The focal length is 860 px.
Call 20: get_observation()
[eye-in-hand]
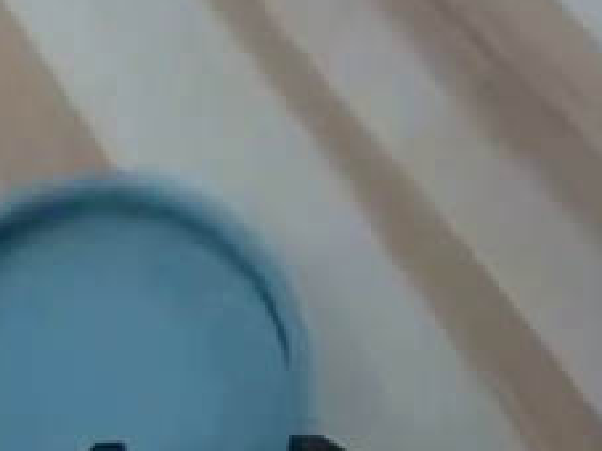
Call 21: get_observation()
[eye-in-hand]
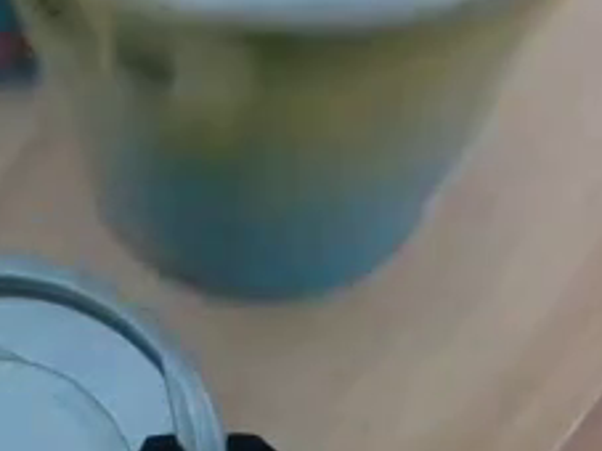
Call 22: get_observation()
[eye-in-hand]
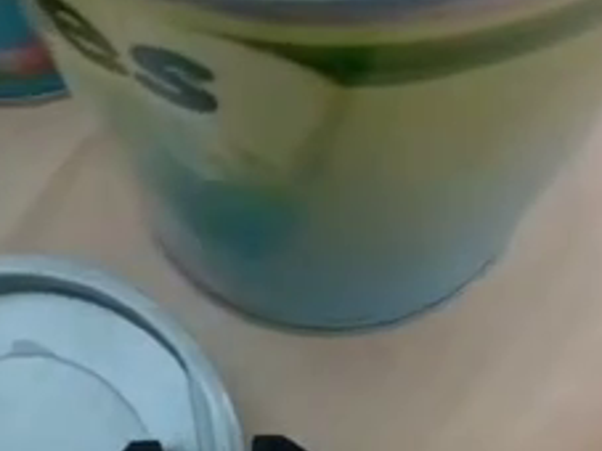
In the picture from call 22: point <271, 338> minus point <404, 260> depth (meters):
0.04
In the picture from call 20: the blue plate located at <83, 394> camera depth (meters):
0.12
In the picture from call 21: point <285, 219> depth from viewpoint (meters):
0.12
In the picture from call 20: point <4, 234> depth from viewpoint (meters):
0.13
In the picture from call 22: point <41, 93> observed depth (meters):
0.15
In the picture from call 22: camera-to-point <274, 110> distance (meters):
0.06
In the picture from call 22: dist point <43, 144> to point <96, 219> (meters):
0.02
